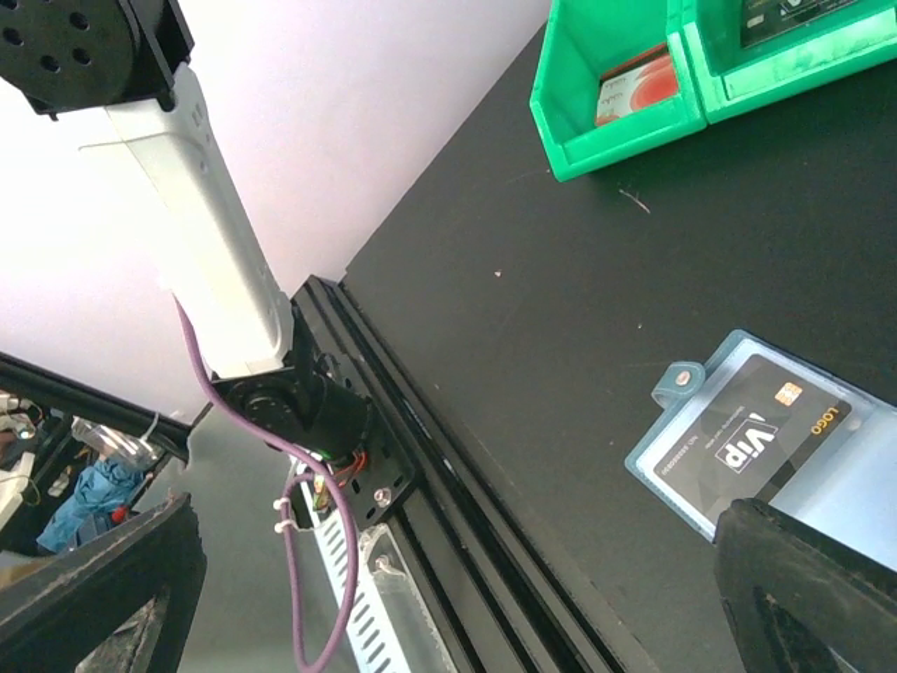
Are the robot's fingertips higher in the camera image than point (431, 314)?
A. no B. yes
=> A
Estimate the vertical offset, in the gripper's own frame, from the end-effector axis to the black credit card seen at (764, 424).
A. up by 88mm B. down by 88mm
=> B
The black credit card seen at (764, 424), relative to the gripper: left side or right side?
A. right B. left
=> A
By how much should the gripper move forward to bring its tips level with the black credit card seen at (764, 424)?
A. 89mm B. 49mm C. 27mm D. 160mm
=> D
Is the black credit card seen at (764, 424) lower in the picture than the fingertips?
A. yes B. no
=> B
